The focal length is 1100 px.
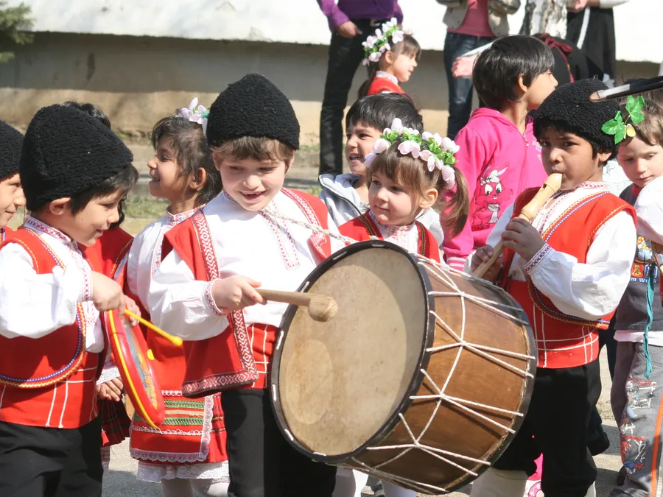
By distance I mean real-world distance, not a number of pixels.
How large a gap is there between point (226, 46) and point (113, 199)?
9436 mm

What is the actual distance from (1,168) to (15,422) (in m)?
1.09

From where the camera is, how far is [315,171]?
1143 centimetres

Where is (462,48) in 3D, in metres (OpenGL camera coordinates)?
(0.96, 1.47, -8.11)

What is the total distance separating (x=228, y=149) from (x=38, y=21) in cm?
971

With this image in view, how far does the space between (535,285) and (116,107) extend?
9.92 metres

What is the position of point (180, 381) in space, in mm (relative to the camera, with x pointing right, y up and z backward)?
(-543, -478, -3973)

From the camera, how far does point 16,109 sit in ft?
42.1

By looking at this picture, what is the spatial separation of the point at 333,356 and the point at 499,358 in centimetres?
47

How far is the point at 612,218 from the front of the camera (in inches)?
141

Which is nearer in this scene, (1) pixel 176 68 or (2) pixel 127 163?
(2) pixel 127 163

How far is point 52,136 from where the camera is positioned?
3264 millimetres

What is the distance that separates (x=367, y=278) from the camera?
3.11 metres

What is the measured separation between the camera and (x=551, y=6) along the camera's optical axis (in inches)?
335

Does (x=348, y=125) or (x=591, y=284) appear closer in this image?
(x=591, y=284)

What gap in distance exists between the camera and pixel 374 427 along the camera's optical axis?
9.51ft

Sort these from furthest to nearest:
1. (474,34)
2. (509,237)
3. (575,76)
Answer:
1. (474,34)
2. (575,76)
3. (509,237)

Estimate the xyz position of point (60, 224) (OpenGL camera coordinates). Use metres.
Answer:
(-0.81, 0.07, -3.31)

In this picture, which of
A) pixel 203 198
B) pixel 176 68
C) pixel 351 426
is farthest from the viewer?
pixel 176 68

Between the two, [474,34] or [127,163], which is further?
[474,34]

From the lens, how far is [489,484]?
3.84m

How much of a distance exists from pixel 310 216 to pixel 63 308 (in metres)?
0.86

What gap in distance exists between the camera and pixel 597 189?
12.2 feet
